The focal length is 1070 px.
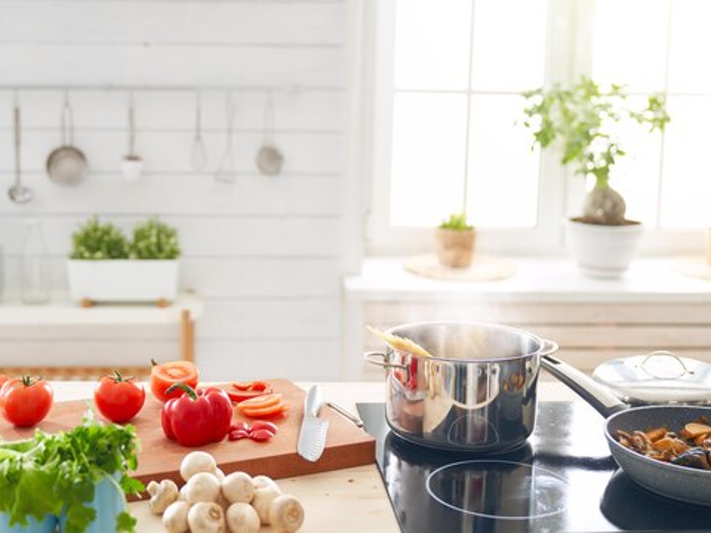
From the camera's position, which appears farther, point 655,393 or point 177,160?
point 177,160

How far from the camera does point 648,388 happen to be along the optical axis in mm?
1818

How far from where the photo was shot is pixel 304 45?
127 inches

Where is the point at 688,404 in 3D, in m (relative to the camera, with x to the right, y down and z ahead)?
(0.54, 0.23, 1.77)

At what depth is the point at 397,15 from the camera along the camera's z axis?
3.48 m

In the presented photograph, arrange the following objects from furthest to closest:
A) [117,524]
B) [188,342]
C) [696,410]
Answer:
[188,342], [696,410], [117,524]

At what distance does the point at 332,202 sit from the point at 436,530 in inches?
78.2

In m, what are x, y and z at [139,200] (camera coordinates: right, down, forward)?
(-0.66, -0.20, 3.25)

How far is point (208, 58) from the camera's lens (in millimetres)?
3209

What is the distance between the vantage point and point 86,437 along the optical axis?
49.5 inches

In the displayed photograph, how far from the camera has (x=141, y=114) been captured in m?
3.21

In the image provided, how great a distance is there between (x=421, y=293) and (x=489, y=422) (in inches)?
60.9

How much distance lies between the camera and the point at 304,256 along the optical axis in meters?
3.33

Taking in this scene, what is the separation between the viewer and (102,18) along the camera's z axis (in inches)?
124

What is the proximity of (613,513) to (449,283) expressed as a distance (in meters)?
1.81

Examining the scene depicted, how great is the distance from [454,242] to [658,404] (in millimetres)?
1633

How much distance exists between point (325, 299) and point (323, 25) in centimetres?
84

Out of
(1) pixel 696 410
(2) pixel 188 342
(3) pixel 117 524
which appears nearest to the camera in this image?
(3) pixel 117 524

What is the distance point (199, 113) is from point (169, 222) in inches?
13.7

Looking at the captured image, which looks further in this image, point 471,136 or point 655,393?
point 471,136

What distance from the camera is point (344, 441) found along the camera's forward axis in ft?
5.46

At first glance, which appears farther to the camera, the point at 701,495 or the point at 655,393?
the point at 655,393

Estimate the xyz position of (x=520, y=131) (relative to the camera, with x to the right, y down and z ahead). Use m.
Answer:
(0.55, -0.45, 3.57)
